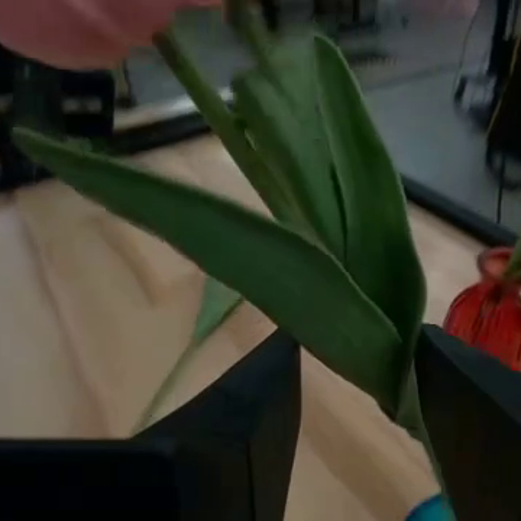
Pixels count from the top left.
distance, fingertips to the leaf seen at (277, 268) (mm) = 31
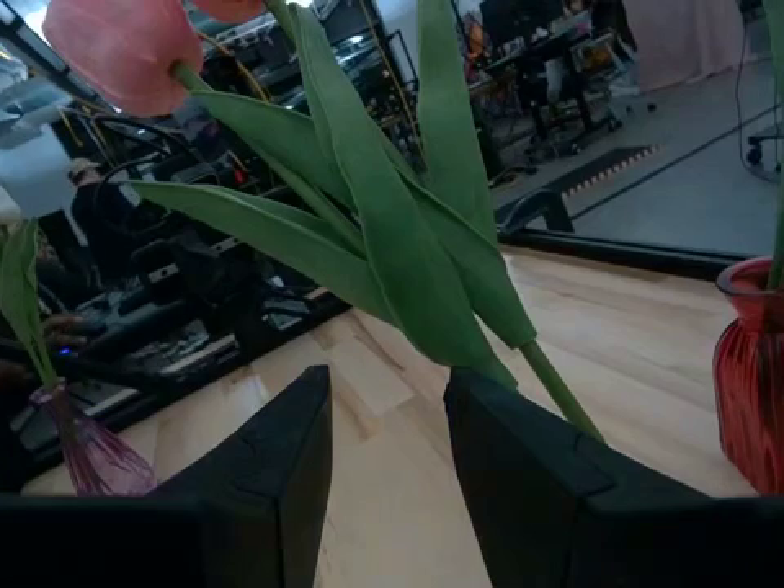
distance, fingertips to the leaf seen at (265, 222) (mm) = 53
